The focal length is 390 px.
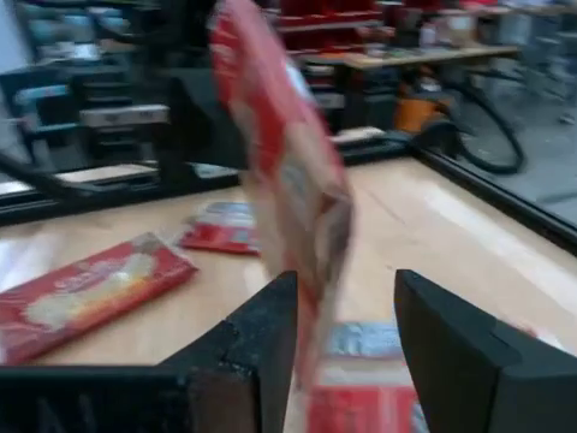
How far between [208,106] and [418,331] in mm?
178

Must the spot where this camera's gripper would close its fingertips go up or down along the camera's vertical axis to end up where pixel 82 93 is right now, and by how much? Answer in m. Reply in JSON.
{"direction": "up", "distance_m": 0.093}

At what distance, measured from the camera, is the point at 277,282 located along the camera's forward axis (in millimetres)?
96

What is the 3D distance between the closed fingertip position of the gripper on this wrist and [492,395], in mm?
53

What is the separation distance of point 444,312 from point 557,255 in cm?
34.8

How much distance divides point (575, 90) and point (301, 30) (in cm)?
245.4

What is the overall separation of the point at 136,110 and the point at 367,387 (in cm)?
22.4

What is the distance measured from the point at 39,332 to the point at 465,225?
402mm

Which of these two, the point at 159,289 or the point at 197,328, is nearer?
the point at 197,328

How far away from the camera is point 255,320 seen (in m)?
0.074

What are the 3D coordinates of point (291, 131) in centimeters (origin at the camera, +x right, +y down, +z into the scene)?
(0.1, -2.9, 13.2)

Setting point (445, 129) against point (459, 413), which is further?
point (445, 129)

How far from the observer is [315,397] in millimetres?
235

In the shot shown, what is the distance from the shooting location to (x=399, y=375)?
9.45 inches

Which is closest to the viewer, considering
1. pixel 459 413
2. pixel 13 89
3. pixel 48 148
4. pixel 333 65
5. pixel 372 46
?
pixel 459 413

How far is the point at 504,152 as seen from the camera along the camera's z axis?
107.44 inches

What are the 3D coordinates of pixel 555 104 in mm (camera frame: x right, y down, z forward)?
(2494, -1049, 3502)

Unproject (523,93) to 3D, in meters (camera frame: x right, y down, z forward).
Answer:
(2.011, -1.055, 3.232)

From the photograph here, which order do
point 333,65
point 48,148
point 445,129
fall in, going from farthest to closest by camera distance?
point 48,148
point 445,129
point 333,65

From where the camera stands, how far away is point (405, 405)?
22.1cm

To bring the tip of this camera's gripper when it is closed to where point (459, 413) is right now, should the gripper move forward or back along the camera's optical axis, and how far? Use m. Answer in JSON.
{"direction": "back", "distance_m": 0.040}

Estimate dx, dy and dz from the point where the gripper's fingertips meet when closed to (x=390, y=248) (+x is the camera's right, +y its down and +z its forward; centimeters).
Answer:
(8.6, 1.2, 27.7)

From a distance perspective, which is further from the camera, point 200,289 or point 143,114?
point 200,289

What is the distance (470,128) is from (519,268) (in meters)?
3.240

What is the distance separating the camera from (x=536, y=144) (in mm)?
2846

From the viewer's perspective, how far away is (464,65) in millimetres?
3209

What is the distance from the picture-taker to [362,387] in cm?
23.5
